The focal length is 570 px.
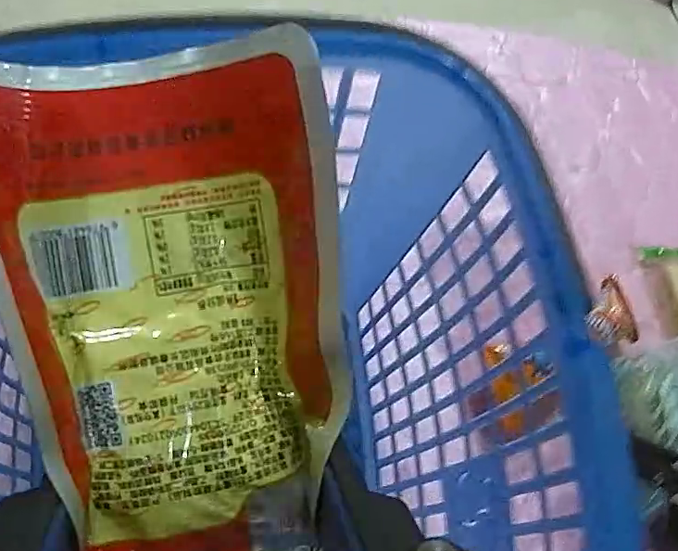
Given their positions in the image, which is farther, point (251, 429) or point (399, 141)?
point (399, 141)

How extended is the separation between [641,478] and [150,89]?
0.235 metres

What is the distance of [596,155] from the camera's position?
0.352 metres

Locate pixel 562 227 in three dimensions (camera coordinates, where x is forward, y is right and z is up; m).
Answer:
(0.137, 0.058, 0.012)

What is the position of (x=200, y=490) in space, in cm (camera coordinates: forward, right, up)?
(9.0, -2.3, -3.7)

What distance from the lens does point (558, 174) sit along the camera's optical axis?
333 millimetres

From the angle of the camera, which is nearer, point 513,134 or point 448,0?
point 513,134

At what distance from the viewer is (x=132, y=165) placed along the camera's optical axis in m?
0.084

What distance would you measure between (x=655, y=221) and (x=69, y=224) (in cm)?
36.7

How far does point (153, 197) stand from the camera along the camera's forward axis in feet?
0.286

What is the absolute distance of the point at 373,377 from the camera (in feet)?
0.715

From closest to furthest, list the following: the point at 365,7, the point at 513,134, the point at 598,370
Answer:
the point at 598,370 < the point at 513,134 < the point at 365,7

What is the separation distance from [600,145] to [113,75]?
1.178 feet

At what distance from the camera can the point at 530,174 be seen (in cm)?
14.2

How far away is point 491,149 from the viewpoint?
0.152 meters

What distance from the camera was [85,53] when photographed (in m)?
0.141

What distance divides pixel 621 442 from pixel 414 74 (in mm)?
115

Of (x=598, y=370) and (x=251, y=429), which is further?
(x=598, y=370)

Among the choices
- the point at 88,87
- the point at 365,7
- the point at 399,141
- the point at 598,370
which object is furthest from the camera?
the point at 365,7

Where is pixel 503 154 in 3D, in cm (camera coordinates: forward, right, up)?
(14.9, 4.6, 3.2)

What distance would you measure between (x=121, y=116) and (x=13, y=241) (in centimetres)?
2.6

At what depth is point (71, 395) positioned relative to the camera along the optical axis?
82mm

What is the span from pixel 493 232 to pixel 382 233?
0.055 meters
